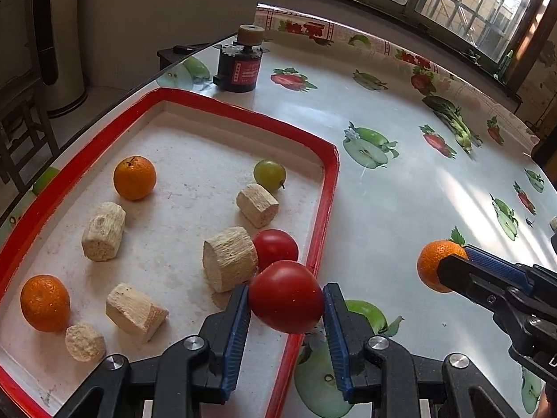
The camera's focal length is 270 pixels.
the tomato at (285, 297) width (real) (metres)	0.03
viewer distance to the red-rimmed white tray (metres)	0.25
